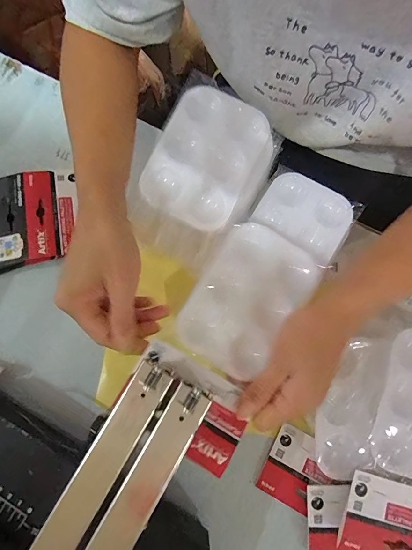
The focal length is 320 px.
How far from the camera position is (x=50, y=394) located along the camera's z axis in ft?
1.051

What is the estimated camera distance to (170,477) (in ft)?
0.685

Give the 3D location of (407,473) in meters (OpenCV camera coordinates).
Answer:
(0.170, 0.167, 0.273)

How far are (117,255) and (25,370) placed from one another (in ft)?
0.603

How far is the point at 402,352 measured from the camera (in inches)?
11.33

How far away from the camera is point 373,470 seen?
0.898ft

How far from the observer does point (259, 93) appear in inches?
11.72

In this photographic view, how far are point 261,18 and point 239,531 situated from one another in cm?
42.4

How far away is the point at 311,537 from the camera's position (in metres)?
0.284

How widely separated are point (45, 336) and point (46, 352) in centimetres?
1.6

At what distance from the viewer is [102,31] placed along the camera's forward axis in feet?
0.899

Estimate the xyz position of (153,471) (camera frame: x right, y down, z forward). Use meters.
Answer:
(-0.034, 0.128, 0.210)

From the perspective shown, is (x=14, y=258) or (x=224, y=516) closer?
(x=224, y=516)

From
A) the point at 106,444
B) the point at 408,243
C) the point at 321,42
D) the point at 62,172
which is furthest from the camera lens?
the point at 62,172

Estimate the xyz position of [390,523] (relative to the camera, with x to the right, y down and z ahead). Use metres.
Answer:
(0.153, 0.207, 0.269)

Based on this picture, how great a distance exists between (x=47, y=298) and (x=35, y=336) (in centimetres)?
4.1

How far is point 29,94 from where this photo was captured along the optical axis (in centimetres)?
41.5

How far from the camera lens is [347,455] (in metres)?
0.281

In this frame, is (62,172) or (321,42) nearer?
(321,42)

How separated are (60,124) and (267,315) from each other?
341mm

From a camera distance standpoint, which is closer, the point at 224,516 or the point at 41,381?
the point at 224,516

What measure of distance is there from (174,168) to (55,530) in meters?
0.277

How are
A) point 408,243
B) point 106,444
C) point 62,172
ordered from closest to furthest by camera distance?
point 106,444 < point 408,243 < point 62,172
